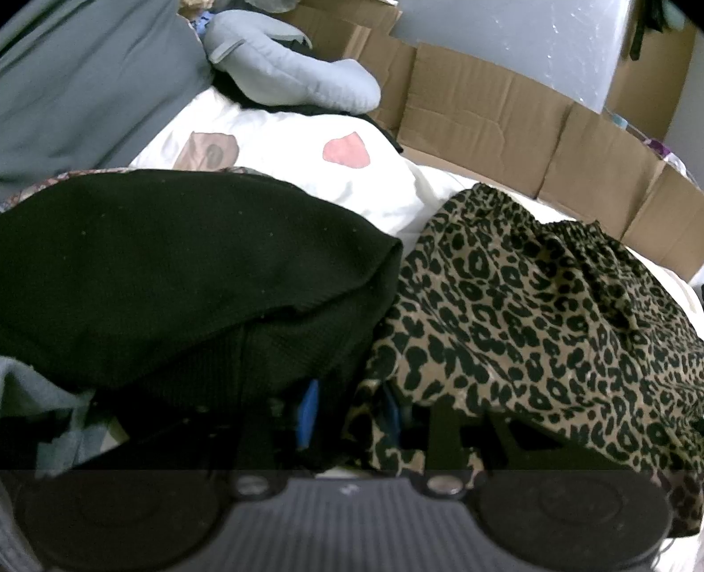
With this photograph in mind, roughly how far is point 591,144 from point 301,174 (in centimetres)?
44.5

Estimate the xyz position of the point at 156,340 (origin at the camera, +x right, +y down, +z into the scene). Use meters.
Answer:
(-0.072, 0.019, 0.103)

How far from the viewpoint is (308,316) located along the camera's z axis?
13.5 cm

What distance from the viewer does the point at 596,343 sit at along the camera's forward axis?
217mm

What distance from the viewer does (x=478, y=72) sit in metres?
0.401

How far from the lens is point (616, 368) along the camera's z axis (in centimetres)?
20.9

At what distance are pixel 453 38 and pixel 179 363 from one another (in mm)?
604

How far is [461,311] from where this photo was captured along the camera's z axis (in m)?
0.226

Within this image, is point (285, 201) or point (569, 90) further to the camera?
point (569, 90)

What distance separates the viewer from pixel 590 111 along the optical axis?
1.129 ft

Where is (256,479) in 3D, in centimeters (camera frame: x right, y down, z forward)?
(-1.9, 3.9, 5.5)

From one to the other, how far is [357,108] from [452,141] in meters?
0.205

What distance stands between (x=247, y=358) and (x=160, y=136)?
300 mm

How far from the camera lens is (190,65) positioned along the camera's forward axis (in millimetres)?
274

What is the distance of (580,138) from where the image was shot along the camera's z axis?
0.377 m

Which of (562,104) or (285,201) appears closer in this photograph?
(285,201)

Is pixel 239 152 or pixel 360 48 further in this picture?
pixel 360 48

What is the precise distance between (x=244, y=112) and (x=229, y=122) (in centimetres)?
2.9

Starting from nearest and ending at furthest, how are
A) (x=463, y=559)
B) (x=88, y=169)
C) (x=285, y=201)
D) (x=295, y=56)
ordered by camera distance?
(x=463, y=559) → (x=285, y=201) → (x=88, y=169) → (x=295, y=56)

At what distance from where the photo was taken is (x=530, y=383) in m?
0.197

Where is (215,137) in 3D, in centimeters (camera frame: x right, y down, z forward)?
(-14.0, -15.6, 29.3)

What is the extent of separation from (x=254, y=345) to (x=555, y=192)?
0.524m

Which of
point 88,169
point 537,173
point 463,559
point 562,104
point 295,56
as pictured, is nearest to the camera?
point 463,559
